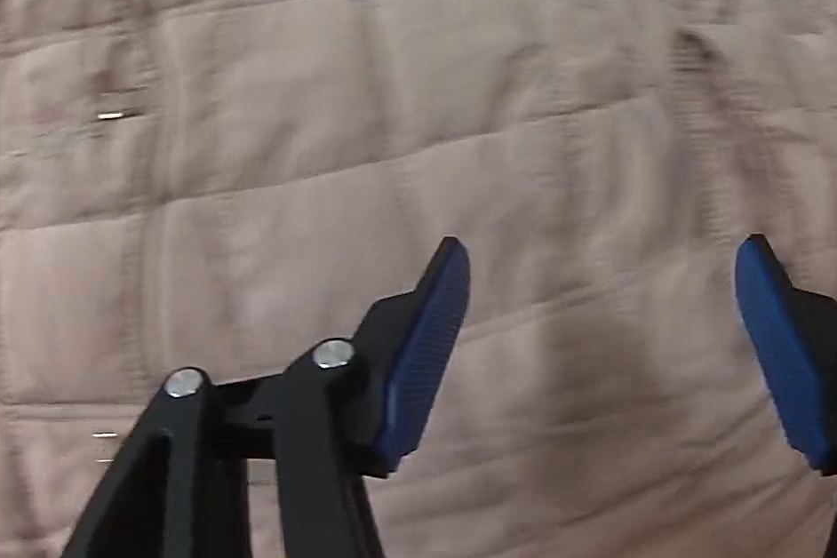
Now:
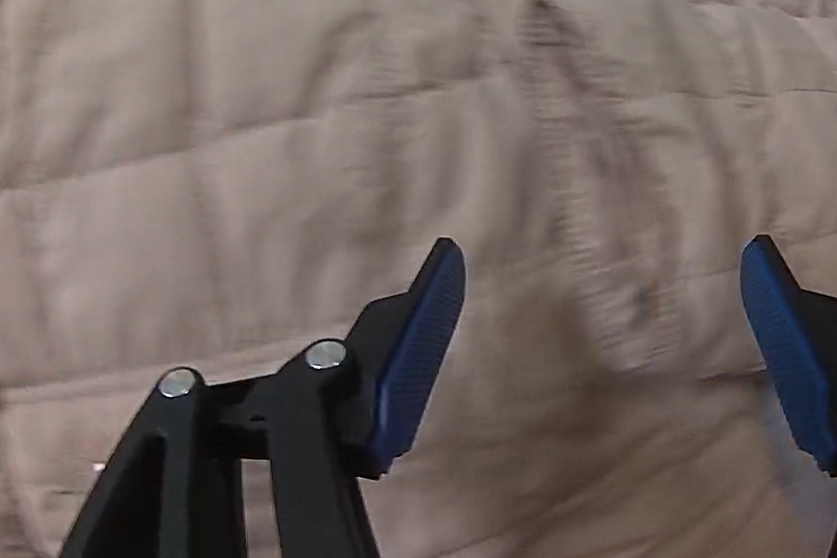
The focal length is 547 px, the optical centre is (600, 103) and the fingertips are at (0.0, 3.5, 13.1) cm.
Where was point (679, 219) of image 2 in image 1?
[805, 207]
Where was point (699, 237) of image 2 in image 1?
[821, 220]
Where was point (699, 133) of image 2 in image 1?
[814, 139]
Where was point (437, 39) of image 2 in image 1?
[596, 66]
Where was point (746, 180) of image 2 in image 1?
out of view
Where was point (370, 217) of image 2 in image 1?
[555, 214]
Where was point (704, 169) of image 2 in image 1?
[820, 167]
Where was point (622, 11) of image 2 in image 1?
[752, 41]
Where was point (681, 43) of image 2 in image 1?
[789, 67]
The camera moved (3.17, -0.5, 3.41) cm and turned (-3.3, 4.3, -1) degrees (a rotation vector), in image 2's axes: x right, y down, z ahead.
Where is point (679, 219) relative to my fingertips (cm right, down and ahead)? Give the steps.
Same point in image 1: (805, 207)
Lens distortion: too large to triangulate
Depth: about 15.6 cm
Right of the camera = (x - centre x) * depth / focal length = (679 - 600) * 15.6 / 547 = 2.3 cm
Down from the camera = (y - centre y) * depth / focal length = (219 - 103) * 15.6 / 547 = 3.3 cm
Offset = (right, down, depth) - fingertips = (2.3, 3.3, 15.6) - (0.0, 3.5, 13.1) = (2.3, -0.2, 2.5) cm
Between the fingers? no
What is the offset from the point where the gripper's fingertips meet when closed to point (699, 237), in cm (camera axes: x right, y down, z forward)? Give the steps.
Same point in image 1: (821, 220)
Lens distortion: too large to triangulate
Depth: about 15.6 cm
Right of the camera: about 2.9 cm
Down from the camera: about 4.0 cm
Offset = (right, down, depth) - fingertips = (2.9, 4.0, 15.6) - (0.0, 3.5, 13.1) = (2.9, 0.5, 2.5) cm
Between the fingers? no
